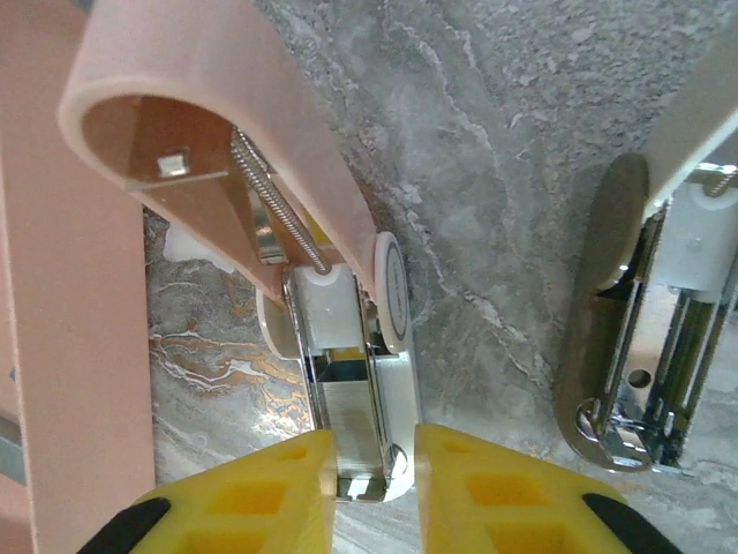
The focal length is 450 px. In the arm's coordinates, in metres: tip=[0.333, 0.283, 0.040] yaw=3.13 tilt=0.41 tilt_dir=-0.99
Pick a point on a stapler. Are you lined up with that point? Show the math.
Stapler: pixel (654, 289)
Spot straight below the gripper: (381, 436)
Offset right in the picture: about 0.053 m
Offset up in the picture: about 0.034 m
Picture right, in the arm's axes = (cos(yaw), sin(yaw)) = (cos(3.13), sin(3.13)) = (-1.000, 0.012)
Picture up, in the arm's axes = (-sin(yaw), cos(yaw)) = (-0.012, -1.000)
Move = offset right * picture right + offset up * picture up = 0.053 * (-1.000, 0.012) + 0.034 * (-0.012, -1.000) = (-0.053, -0.033) m
New position = tip + move = (0.333, 0.283) + (-0.053, -0.033) = (0.280, 0.250) m
Distance to move = sqrt((-0.053)^2 + (-0.033)^2) = 0.062 m
Lined up (within 0.02 m)? 0.062 >= 0.02, so no
